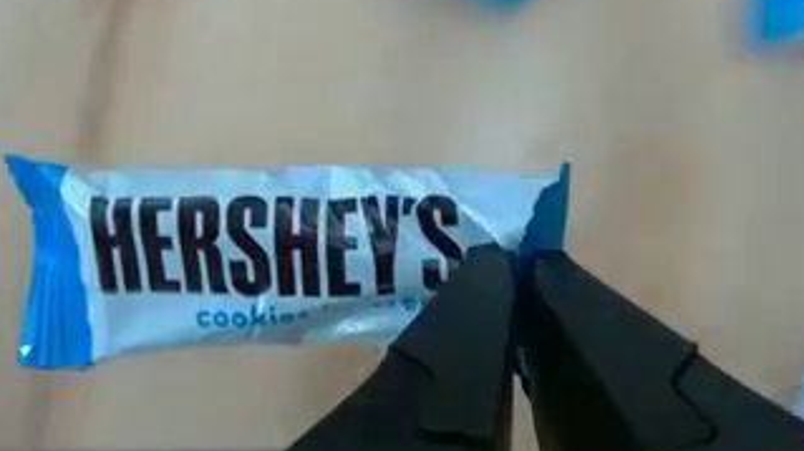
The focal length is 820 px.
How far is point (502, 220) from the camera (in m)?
0.110
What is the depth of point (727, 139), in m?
0.197
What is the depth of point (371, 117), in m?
0.195
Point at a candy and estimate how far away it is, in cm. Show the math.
Pixel: (200, 255)
Opposite edges: (284, 342), (288, 170)
Apparent size = √((288 − 284)² + (342 − 170)²) = 172 px
Physical size ≈ 2.3 cm
Distance from the camera = focal length × physical size / apparent size = 820 × 2.3 / 172 = 11.0 cm
